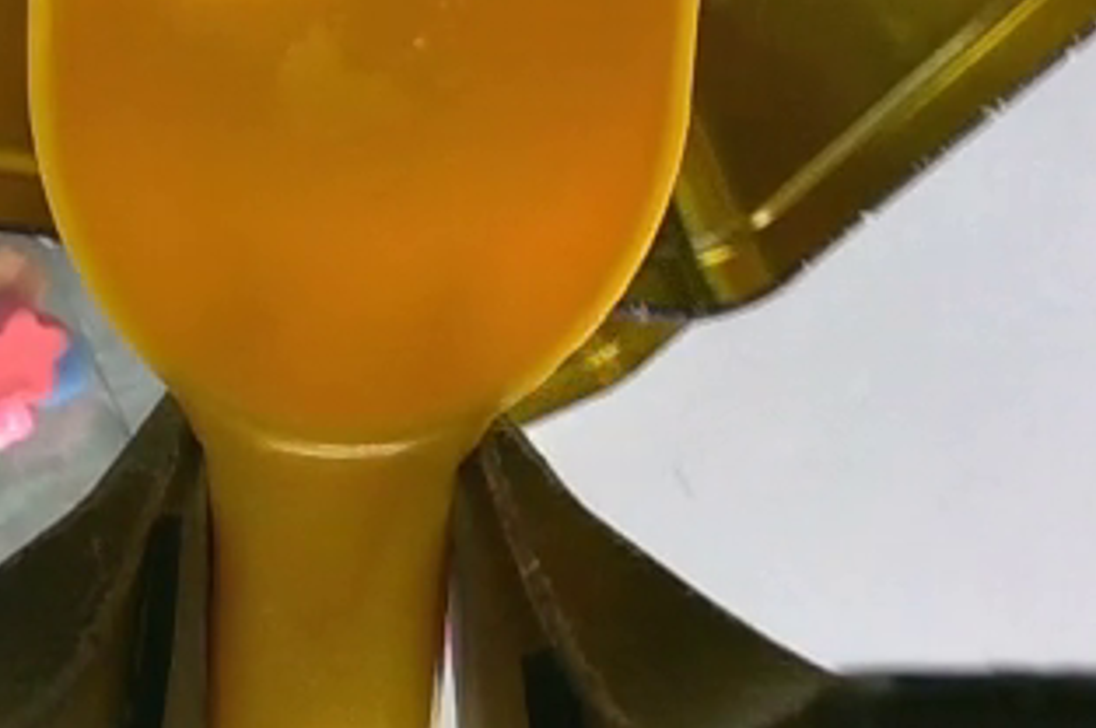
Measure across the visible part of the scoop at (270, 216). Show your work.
Actual span ≈ 5.6 cm
Endpoints: (54, 216), (660, 216)
Span in pixels = 660 − 54 = 606 px
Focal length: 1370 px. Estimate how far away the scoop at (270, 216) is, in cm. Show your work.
Depth = focal length × actual span / span in pixels = 1370 × 5.6 / 606 = 12.7 cm
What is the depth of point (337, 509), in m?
0.123
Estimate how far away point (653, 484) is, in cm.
80.0
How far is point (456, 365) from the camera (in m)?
0.122
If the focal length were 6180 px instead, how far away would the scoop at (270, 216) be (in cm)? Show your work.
Depth = focal length × actual span / span in pixels = 6180 × 5.6 / 606 = 57.1 cm
